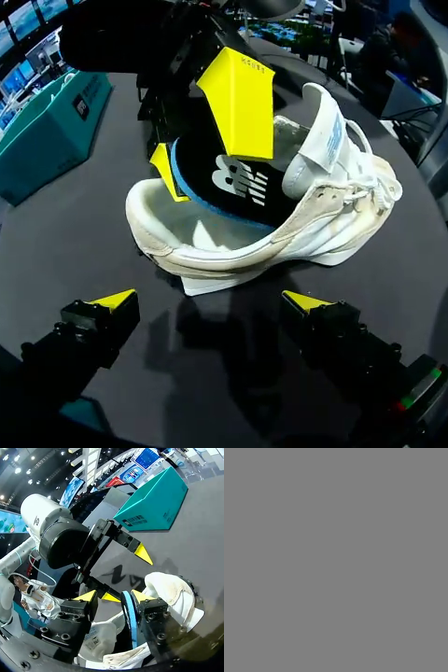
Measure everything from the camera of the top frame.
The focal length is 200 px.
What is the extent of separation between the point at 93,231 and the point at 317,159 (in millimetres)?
274

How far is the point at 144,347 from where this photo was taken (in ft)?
0.56

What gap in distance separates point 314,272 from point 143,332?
193 mm

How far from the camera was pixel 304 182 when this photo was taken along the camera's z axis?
0.311 feet

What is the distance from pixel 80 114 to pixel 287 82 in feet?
1.47

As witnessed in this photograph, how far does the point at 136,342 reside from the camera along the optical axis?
0.564 ft

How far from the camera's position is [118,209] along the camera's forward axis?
0.24m

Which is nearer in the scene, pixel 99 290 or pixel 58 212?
pixel 99 290

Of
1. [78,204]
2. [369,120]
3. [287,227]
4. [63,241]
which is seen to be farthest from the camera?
[369,120]

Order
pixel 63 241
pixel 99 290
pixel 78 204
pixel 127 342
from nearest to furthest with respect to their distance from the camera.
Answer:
pixel 127 342
pixel 99 290
pixel 63 241
pixel 78 204

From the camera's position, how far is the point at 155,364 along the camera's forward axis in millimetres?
161

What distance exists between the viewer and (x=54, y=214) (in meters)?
0.26

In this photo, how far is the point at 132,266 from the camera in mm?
208

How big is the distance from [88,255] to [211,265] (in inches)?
7.91

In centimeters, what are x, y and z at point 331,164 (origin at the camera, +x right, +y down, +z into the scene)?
(5.7, -3.2, 9.0)

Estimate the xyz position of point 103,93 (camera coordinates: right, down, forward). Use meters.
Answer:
(-0.331, -0.360, 0.380)

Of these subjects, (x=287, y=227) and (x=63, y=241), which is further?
(x=63, y=241)

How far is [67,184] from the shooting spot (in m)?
0.28

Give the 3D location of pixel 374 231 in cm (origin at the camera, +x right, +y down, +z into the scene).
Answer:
(15.3, 0.7, 15.7)

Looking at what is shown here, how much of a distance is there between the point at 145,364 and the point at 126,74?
793mm

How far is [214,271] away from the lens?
0.13m

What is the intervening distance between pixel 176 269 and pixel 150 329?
0.325ft

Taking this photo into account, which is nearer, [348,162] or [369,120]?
[348,162]
